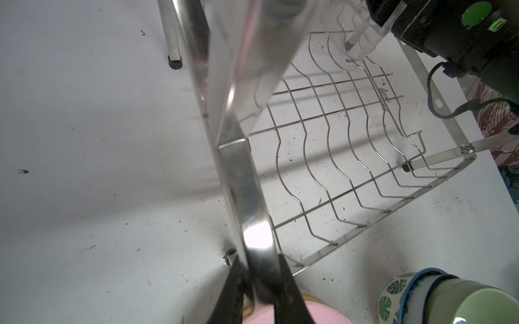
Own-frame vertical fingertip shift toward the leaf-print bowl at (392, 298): Down
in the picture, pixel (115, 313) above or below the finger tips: Below
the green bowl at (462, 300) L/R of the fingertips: Right
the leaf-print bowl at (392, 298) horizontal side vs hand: Right
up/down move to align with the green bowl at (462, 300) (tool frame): 9.1 centimetres down
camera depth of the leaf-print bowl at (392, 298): 20.6 centimetres
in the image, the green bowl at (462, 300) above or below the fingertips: Below
